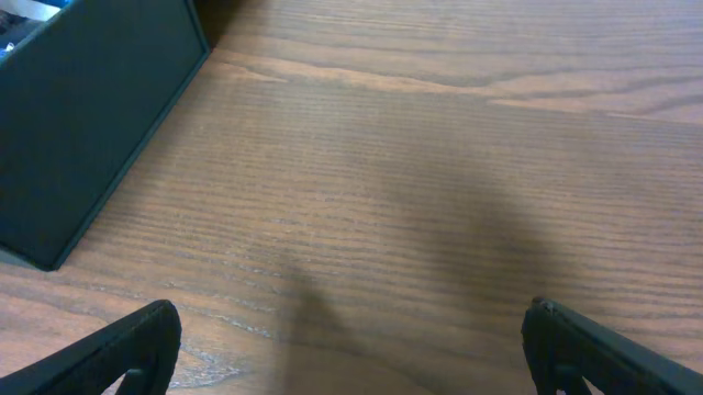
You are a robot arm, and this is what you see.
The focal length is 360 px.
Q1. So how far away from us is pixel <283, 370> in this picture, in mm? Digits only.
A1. 146

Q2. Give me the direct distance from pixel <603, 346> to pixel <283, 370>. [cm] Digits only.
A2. 11.6

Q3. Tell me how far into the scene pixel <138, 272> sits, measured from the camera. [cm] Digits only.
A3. 16.9

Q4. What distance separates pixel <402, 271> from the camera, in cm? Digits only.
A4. 17.0

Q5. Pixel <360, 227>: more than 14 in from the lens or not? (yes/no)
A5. no

